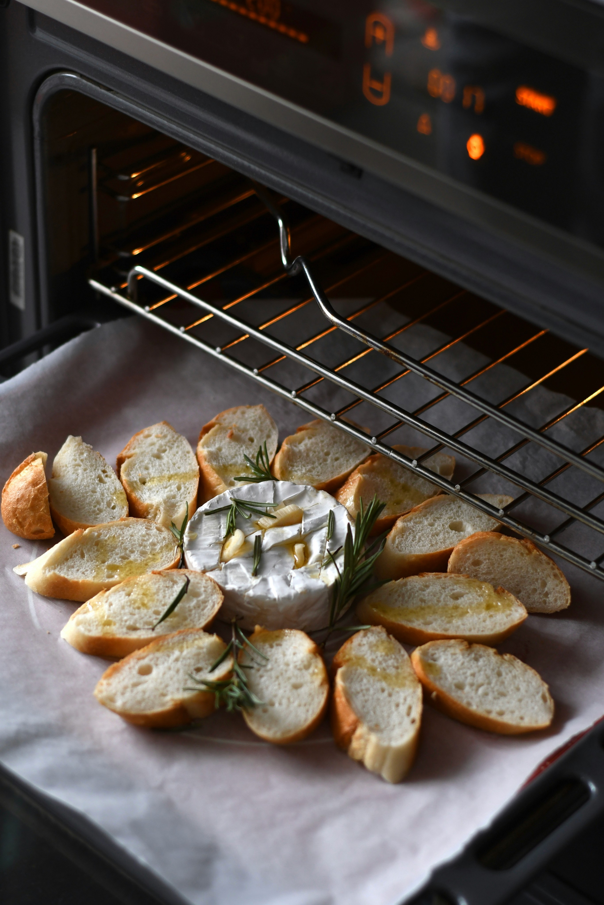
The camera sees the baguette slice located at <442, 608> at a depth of 38.7 inches.
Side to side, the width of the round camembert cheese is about 4.0 inches.
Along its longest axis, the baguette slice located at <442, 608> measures 4.3 inches.
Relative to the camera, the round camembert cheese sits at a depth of 38.9 inches.
